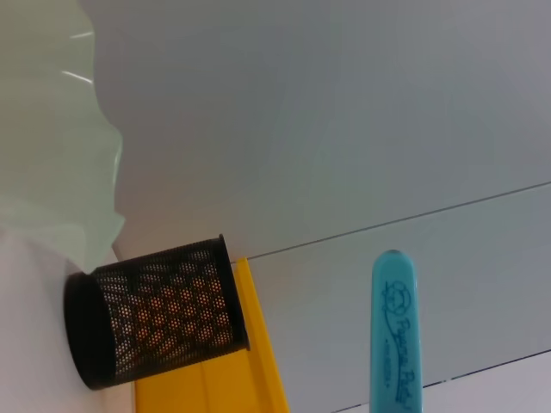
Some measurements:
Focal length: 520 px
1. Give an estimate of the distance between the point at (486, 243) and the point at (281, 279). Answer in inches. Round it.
10 in
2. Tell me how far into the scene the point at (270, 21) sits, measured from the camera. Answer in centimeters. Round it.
40 cm
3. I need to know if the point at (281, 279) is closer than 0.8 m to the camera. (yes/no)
yes
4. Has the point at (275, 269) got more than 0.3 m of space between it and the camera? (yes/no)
yes
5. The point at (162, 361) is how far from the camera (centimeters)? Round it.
33 cm
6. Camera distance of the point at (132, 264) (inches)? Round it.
13 in
